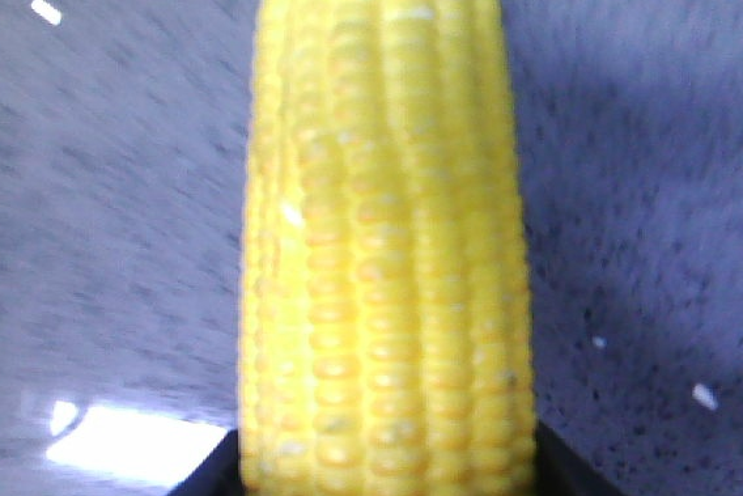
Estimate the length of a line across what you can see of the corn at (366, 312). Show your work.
True size ≈ 4.1 cm
Endpoints: (241, 316), (527, 309)
Size in the image = √((527 - 241)² + (316 - 309)²) = 286 px
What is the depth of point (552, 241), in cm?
17.8
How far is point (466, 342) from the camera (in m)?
0.083
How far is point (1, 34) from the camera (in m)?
0.186
